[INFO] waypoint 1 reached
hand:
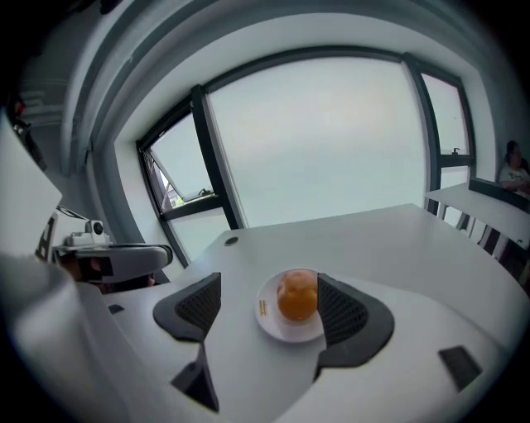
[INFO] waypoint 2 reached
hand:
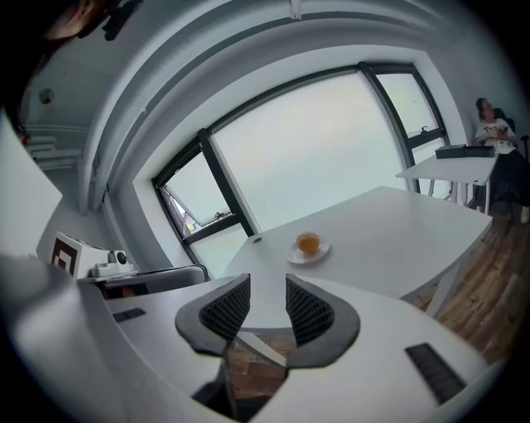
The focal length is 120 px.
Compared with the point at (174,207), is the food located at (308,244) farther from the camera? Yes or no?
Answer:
No
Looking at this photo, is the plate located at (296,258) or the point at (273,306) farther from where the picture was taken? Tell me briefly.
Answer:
It's the plate located at (296,258).
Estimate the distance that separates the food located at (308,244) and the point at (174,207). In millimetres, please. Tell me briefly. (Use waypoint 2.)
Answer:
Just about 1629 mm.
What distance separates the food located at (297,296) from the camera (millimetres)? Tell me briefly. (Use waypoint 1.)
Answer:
153 mm or so.
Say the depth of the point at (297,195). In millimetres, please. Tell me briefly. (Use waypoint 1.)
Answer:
It's 836 mm away.
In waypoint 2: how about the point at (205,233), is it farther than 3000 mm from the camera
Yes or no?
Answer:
No
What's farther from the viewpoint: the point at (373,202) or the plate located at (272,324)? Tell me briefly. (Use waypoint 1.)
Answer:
The point at (373,202), I'd say.
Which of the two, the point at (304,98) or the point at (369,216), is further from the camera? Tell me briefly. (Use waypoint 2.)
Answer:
The point at (304,98), by depth.
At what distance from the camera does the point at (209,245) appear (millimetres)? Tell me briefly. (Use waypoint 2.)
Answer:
Looks like 1342 mm.
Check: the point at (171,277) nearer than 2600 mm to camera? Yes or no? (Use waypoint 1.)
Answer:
Yes
